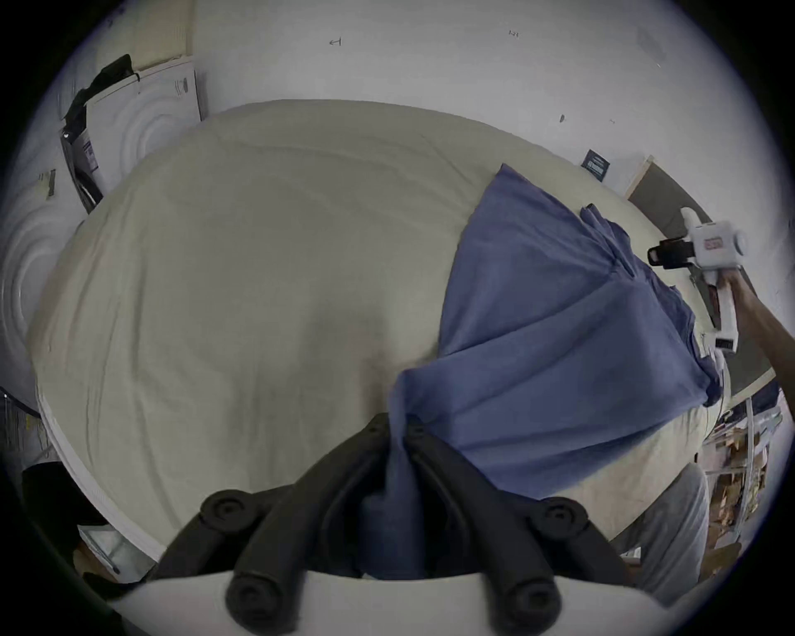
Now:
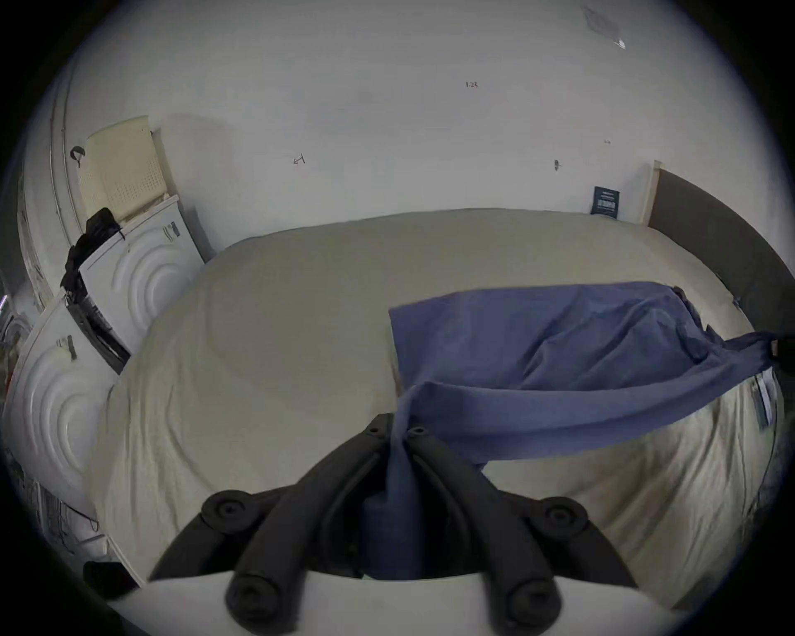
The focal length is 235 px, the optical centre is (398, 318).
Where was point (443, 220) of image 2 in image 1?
[456, 119]
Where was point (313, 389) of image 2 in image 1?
[362, 152]
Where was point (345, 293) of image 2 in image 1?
[379, 124]
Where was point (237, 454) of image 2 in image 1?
[270, 183]
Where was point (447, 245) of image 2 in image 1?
[462, 128]
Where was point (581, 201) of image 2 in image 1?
[574, 154]
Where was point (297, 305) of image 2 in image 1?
[332, 123]
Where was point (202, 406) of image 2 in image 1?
[221, 169]
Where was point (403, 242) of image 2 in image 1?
[423, 117]
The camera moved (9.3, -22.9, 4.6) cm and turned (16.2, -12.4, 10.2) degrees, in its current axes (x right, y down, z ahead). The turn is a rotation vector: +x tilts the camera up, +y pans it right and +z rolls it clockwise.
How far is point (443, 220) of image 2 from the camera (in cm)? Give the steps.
Match in image 1: (456, 119)
Lens distortion: too large to triangulate
Estimated depth ≈ 67.5 cm
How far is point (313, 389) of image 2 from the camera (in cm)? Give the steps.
Match in image 1: (362, 152)
Lens distortion: too large to triangulate
Estimated depth ≈ 28.3 cm
